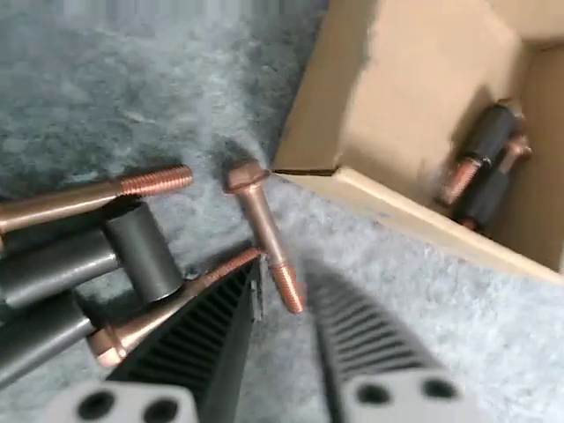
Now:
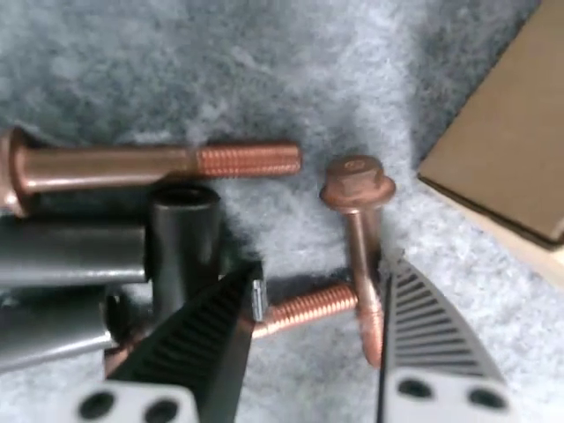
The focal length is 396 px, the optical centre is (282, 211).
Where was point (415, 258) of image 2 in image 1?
[291, 229]
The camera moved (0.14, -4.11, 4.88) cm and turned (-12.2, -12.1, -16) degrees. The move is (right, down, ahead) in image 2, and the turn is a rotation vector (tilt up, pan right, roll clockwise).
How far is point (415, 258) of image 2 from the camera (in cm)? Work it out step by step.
Match in image 1: (291, 229)
Lens distortion: small
Without the rotation = (291, 229) rotated by (12.2, 12.1, 16) degrees = (383, 158)
Shift in y = 158 - 258 = -100 px
Pixels from centre = 158 - 211 = -53 px
Depth = (focal length * move down - pixels from centre * move ahead) / shift = (396 * (-4.11) - (-53) * 4.88) / (-100) = (-1627.56 - (-258.64)) / (-100) = -1368.92 / (-100) = 13.7 cm
